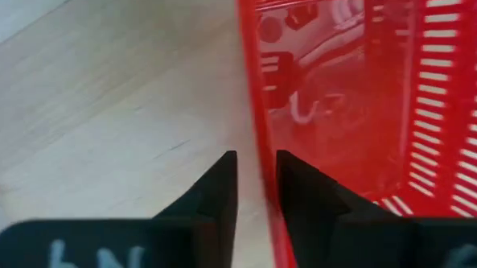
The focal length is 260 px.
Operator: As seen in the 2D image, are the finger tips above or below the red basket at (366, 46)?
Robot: below
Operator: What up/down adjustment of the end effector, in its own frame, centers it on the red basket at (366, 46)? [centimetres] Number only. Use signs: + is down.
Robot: -4.6
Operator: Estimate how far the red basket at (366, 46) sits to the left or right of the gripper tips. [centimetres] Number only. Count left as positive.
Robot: -6.0
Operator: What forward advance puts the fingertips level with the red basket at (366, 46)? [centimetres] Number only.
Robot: 4.1
